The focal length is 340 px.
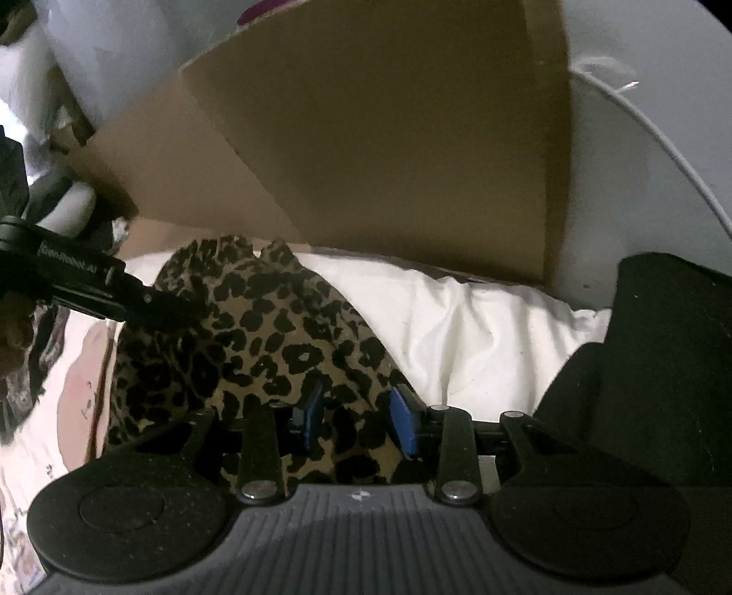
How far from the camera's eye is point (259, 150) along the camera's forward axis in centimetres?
23.1

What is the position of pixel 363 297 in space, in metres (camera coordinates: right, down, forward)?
(0.000, -0.010, 0.241)

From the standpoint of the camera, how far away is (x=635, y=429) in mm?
112

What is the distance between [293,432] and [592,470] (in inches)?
3.12

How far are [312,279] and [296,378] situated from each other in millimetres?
85

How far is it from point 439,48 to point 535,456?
148mm

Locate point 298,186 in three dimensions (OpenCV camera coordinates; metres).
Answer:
(-0.050, -0.098, 0.252)

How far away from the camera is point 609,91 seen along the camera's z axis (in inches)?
4.15

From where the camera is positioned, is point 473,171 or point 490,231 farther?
point 490,231

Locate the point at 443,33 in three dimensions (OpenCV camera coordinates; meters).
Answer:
(0.032, -0.111, 0.100)

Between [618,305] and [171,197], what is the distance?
0.540 metres

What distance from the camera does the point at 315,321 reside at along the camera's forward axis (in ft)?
0.739

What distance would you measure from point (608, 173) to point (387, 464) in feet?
0.638

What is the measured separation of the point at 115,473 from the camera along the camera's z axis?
2.03 inches

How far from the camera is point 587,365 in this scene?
149 millimetres

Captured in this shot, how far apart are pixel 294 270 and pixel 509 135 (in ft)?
0.612

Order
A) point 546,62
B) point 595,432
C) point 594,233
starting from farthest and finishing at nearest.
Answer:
1. point 594,233
2. point 595,432
3. point 546,62

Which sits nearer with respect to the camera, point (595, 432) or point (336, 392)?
point (595, 432)

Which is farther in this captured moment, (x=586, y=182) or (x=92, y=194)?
(x=92, y=194)

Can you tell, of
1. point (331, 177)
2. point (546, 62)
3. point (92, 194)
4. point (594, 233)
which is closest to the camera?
point (546, 62)

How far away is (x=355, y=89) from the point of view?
14.8 centimetres

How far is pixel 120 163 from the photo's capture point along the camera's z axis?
44.5 centimetres

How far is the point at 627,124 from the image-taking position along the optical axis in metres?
0.113
